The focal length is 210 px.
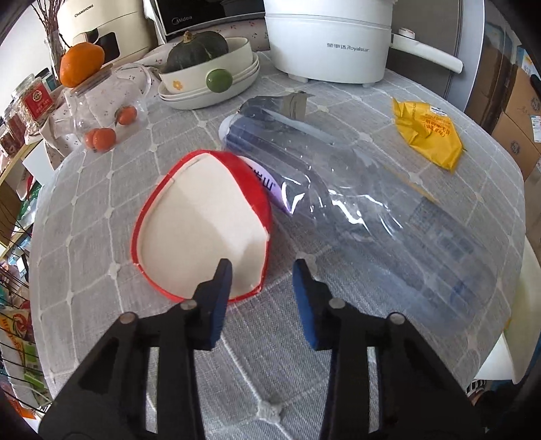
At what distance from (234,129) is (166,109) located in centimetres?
22.6

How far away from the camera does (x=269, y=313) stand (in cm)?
11.6

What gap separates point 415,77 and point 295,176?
624mm

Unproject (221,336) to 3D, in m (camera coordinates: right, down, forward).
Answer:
(-0.025, 0.075, 0.109)

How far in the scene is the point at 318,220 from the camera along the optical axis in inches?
4.43

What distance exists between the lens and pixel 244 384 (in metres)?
0.090

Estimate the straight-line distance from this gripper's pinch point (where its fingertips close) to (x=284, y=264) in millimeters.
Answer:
15

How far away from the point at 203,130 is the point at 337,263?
8.24 inches

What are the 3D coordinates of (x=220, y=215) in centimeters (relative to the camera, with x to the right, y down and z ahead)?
(-2.8, 0.2, 14.2)

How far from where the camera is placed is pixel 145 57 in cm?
32.9

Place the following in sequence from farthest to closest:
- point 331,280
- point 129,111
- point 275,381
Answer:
point 129,111, point 331,280, point 275,381

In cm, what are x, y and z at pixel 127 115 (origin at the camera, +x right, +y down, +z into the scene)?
(-23.4, -17.1, 27.8)

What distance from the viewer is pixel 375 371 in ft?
0.274

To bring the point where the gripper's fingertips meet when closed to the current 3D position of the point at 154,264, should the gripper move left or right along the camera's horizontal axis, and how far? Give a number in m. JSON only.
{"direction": "left", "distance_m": 0.082}

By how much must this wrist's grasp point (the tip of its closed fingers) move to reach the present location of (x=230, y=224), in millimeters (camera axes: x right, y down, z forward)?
(-21, -27, 5)

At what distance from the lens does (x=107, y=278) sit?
0.438 ft

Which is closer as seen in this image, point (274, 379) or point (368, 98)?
point (274, 379)

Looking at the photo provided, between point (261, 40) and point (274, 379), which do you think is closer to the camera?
point (274, 379)

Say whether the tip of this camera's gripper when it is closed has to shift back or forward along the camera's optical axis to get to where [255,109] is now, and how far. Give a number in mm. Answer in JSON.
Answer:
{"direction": "forward", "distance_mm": 28}

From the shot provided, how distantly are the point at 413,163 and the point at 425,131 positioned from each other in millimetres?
49

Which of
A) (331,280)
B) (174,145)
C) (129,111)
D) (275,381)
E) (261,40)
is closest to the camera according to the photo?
(275,381)

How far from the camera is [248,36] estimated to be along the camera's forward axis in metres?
0.341

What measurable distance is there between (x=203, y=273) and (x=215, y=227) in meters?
0.035

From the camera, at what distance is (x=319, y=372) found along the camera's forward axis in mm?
90

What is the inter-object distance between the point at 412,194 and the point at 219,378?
148mm

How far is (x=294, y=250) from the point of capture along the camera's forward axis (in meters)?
0.138

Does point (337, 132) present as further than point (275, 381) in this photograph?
Yes
